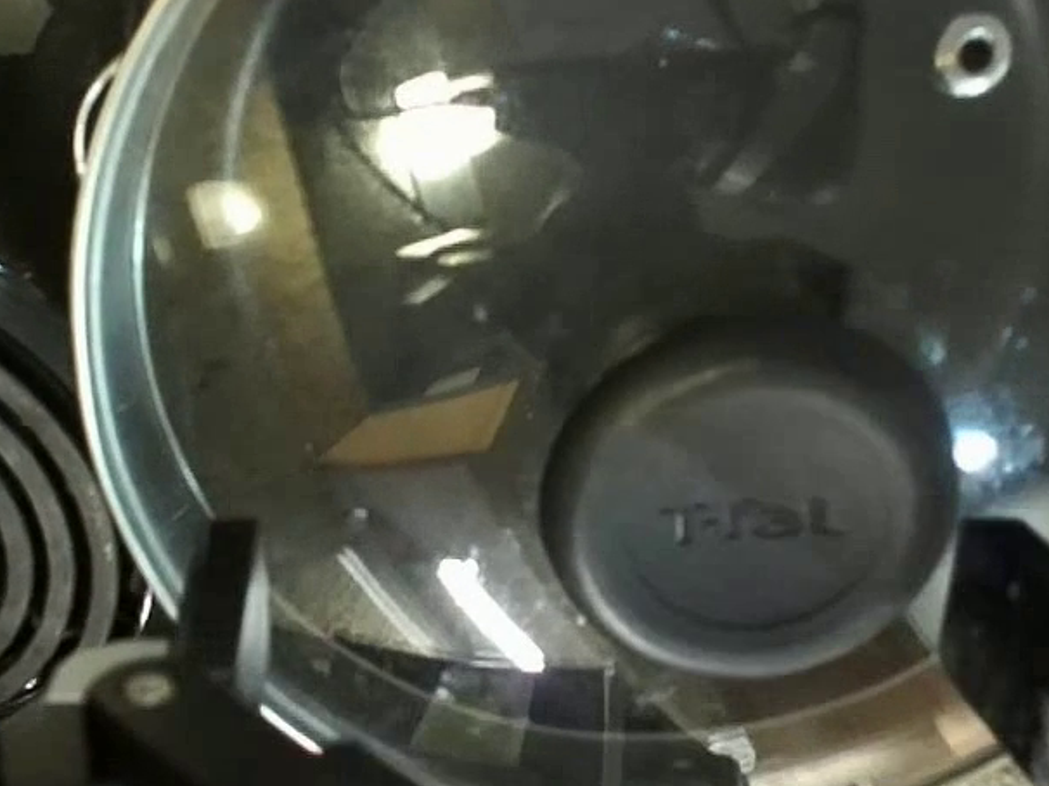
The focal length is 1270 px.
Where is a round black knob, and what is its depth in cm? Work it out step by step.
Location: (752, 501)
Edges: (546, 499), (952, 505)
Apparent span = sqrt((952 - 546)**2 + (505 - 499)**2) = 406 px
Actual span ~ 5.1 cm
Depth = focal length * actual span / apparent span = 1270 * 5.1 / 406 = 16.0 cm
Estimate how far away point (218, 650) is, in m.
0.126
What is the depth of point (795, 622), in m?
0.168
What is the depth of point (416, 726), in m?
0.214
